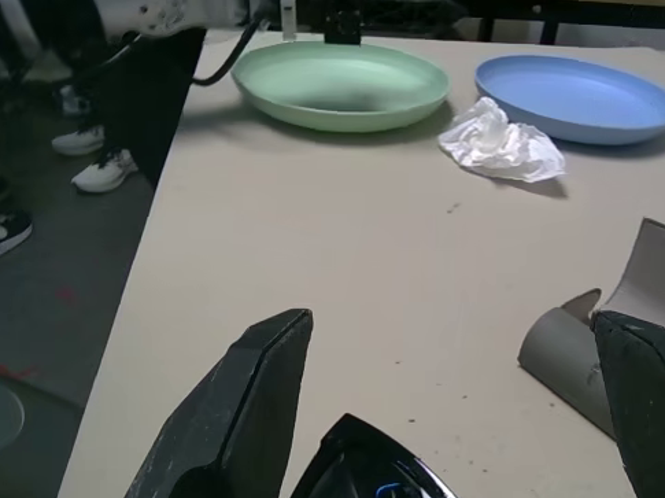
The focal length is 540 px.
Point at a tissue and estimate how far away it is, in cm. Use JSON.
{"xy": [490, 146], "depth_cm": 39.8}
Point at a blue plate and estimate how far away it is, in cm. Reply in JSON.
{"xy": [575, 100], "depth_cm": 51.9}
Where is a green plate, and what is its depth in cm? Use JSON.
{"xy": [322, 87], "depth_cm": 49.1}
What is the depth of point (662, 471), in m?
0.089
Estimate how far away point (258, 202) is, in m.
0.324
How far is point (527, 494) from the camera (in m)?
0.194
